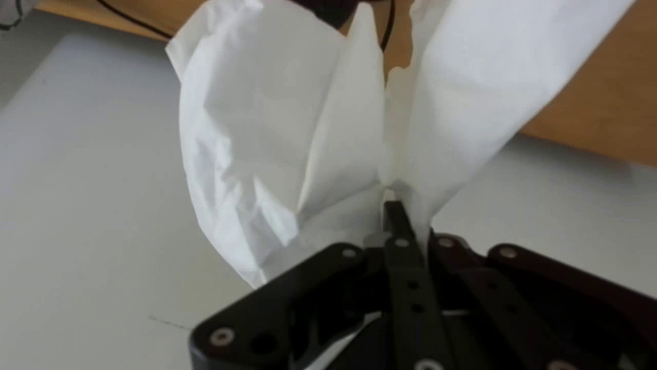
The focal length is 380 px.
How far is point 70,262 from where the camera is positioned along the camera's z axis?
0.307 meters

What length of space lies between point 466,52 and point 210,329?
0.135m

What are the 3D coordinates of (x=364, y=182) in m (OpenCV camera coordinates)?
(0.015, -0.002, 0.167)

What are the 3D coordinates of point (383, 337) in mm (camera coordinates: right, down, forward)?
(12, 35, 87)

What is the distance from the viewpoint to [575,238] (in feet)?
1.209

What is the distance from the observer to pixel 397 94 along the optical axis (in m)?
0.166

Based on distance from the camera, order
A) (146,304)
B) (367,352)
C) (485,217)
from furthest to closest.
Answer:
(485,217), (146,304), (367,352)

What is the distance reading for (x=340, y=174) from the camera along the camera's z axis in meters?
0.163

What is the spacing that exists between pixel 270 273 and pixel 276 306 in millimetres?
69

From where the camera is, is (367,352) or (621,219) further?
(621,219)

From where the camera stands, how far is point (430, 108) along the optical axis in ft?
0.516

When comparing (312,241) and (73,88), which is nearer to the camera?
(312,241)

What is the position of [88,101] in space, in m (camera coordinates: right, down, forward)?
(-0.243, -0.085, 0.377)

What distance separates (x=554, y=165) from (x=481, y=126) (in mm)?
305

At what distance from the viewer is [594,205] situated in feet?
1.271

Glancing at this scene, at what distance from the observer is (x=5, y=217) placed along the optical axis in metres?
0.315

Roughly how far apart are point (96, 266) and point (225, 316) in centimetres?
27.5

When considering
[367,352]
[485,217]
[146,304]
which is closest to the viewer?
[367,352]

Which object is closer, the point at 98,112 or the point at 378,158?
the point at 378,158

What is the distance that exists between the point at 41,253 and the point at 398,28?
1.126 feet

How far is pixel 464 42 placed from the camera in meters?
0.150

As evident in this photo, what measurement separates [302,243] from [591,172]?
0.381 metres

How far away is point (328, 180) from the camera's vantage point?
16.2 centimetres
